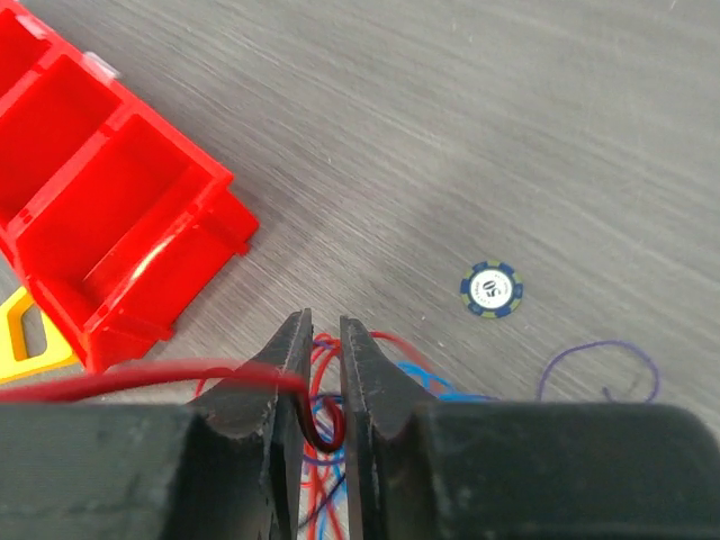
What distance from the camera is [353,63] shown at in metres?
0.429

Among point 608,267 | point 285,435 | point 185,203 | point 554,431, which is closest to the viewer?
point 554,431

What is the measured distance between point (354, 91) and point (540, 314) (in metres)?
0.239

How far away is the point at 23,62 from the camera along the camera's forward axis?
490 mm

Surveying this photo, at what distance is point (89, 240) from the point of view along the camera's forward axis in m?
0.395

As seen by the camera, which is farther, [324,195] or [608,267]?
[324,195]

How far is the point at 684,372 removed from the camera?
293 mm

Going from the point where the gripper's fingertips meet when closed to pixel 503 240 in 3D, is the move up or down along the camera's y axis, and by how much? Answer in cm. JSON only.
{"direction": "up", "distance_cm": 3.8}

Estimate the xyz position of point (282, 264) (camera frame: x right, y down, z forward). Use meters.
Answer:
(-0.061, -0.004, 0.378)

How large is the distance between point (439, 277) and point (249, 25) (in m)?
0.327

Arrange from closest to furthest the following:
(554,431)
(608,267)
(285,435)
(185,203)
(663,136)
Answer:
(554,431) → (285,435) → (608,267) → (663,136) → (185,203)

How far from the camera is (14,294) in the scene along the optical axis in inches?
16.27

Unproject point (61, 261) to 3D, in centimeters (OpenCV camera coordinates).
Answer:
(-24.8, -0.7, 38.7)

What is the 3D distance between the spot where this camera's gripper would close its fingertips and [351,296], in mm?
207

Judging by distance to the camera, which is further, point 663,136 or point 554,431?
point 663,136

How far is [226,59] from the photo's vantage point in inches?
18.47

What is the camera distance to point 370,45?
0.432 meters

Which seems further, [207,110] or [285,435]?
[207,110]

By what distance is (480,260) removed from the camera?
0.343m

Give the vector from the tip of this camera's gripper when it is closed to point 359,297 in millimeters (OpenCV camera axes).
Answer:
(10, 3, 206)

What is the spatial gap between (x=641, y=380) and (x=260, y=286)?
26.3 centimetres

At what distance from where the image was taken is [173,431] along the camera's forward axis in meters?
0.035

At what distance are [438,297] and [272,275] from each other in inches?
5.05

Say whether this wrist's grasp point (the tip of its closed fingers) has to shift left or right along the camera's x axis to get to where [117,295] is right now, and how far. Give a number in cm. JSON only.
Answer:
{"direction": "left", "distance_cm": 14.8}

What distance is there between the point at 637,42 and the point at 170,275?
384 millimetres

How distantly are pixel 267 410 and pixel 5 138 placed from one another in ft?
1.544

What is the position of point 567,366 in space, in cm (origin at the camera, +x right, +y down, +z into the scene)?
(12.8, 6.0, 30.8)
